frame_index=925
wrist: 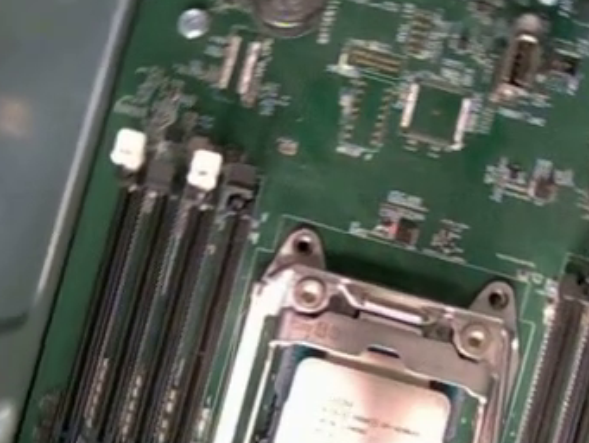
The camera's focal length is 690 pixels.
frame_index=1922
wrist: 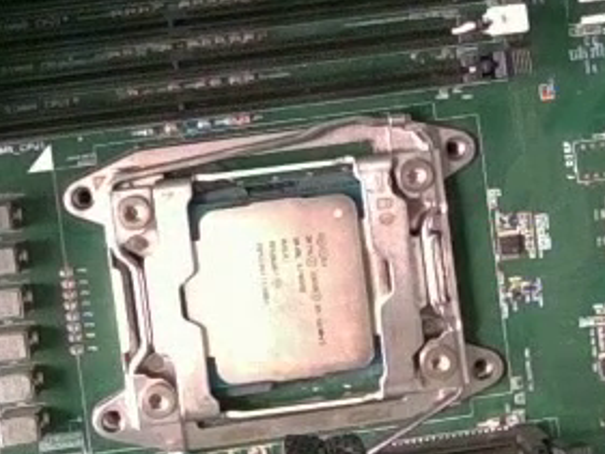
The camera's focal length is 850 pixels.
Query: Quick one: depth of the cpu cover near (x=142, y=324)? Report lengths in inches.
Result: 8.3 inches
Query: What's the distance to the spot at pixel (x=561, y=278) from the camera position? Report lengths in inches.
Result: 8.7 inches
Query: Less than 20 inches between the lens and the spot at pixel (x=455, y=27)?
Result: yep
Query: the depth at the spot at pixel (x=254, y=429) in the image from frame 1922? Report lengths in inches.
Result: 8.6 inches
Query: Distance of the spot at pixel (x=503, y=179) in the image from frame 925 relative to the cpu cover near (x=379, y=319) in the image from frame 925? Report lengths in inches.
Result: 2.1 inches
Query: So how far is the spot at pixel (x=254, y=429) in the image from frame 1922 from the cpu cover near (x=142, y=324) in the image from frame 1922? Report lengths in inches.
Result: 1.5 inches
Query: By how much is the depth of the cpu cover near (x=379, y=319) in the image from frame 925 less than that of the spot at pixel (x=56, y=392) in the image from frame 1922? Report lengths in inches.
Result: 1.2 inches
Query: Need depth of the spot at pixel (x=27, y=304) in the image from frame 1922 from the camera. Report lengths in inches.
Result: 8.3 inches
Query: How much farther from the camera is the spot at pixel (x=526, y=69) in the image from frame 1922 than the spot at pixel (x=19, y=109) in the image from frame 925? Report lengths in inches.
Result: 2.7 inches
